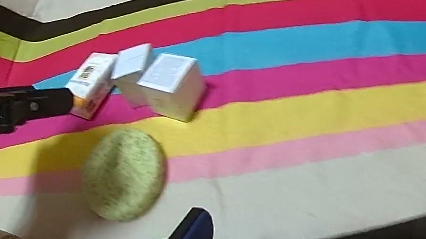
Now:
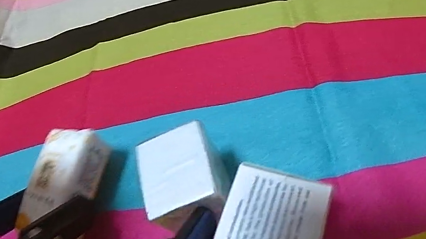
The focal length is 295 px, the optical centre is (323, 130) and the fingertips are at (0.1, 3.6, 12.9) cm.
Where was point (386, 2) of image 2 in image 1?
out of view
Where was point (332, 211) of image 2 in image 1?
[208, 88]
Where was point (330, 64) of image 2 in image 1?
[234, 24]
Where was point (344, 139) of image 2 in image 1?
[227, 57]
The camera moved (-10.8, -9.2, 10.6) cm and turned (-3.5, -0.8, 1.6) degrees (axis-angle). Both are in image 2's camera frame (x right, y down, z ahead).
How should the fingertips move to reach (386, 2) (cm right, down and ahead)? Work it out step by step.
Match in image 1: out of view, so can't triangulate
Estimated depth ≈ 24.8 cm
Right of the camera ≈ 5.7 cm
Down from the camera ≈ -11.8 cm
From the fingertips = (right, down, depth) - fingertips = (5.7, -11.8, 24.8) - (0.1, 3.6, 12.9) = (5.6, -15.4, 11.9) cm
Is that point where the fingertips would close? no
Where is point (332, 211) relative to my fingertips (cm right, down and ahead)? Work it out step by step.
Match in image 1: (208, 88)
Lens distortion: small
Without the rotation = (208, 88) rotated by (3.5, 0.8, -1.6) degrees = (210, 73)
Disparity in y = 73 - 211 = -138 px
Pixels from centre = 73 - 130 = -57 px
Depth = (focal length × move down - pixels from centre × move ahead) / disparity = (295 × (-9.2) - (-57) × 10.6) / (-138) = (-2714 - (-604.2)) / (-138) = -2109.8 / (-138) = 15.3 cm
Right of the camera = (x - centre x) × depth / focal length = (332 - 323) × 15.3 / 295 = 0.5 cm
Down from the camera = (y - centre y) × depth / focal length = (211 - 130) × 15.3 / 295 = 4.2 cm
From the fingertips = (right, down, depth) - fingertips = (0.5, 4.2, 15.3) - (0.1, 3.6, 12.9) = (0.4, 0.6, 2.4) cm
Is that point where the fingertips would close? no
